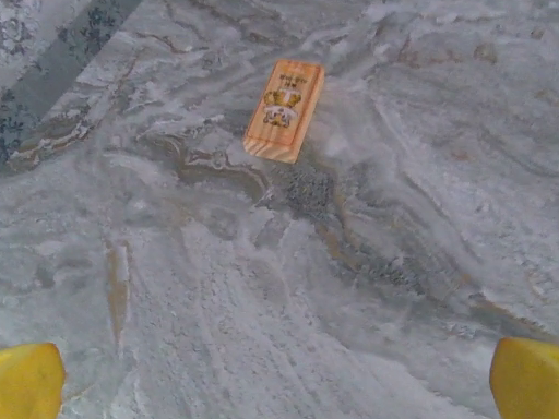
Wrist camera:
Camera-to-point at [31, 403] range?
8.2 cm
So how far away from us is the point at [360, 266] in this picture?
21.1 cm
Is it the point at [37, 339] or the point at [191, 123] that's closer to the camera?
The point at [37, 339]
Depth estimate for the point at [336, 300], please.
20.6 cm
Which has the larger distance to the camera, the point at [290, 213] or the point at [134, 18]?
The point at [134, 18]
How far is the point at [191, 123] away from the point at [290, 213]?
8.6 cm
